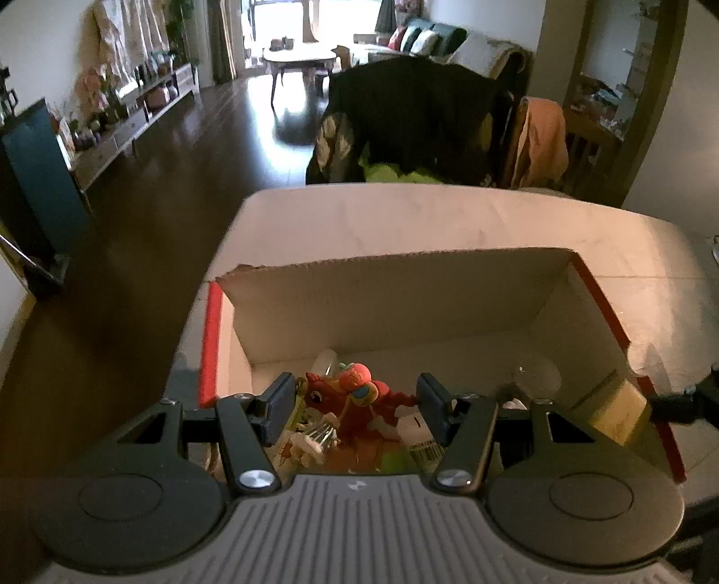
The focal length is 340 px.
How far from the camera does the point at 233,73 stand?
3454mm

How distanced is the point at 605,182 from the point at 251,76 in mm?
4283

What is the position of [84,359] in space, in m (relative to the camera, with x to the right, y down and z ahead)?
(-1.144, 0.250, 1.059)

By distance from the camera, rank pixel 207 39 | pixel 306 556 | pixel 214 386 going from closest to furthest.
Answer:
pixel 306 556 → pixel 214 386 → pixel 207 39

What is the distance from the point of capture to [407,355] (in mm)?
289

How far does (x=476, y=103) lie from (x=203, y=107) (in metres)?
3.177

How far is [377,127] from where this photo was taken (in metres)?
0.913

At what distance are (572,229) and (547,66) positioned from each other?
1.762 m

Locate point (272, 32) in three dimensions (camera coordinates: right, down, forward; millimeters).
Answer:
(-1102, -3530, 3296)

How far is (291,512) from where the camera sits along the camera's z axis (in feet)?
0.162

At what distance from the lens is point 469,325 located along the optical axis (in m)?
0.284

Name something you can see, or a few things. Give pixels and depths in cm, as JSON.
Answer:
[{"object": "open box", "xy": [386, 300], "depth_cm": 24.3}, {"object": "red toy", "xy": [355, 394], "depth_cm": 14.7}]

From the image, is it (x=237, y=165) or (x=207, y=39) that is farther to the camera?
(x=207, y=39)

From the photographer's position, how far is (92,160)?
5.228 ft

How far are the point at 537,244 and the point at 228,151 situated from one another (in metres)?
2.328

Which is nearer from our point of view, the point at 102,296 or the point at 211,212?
the point at 102,296

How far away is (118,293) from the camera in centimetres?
128.7

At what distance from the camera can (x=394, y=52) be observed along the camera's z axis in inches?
106.19
